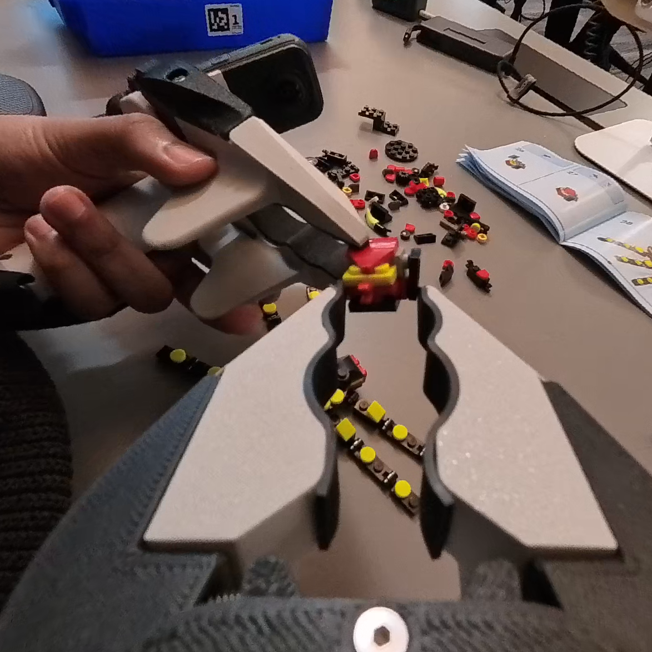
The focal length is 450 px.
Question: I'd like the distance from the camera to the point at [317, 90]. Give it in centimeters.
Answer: About 26.1 cm.

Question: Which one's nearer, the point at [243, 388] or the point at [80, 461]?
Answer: The point at [243, 388].

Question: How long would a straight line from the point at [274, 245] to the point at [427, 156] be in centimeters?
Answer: About 28.9 cm.

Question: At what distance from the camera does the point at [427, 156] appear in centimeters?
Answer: About 42.5 cm.

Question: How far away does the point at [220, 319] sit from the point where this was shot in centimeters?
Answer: About 19.9 cm.

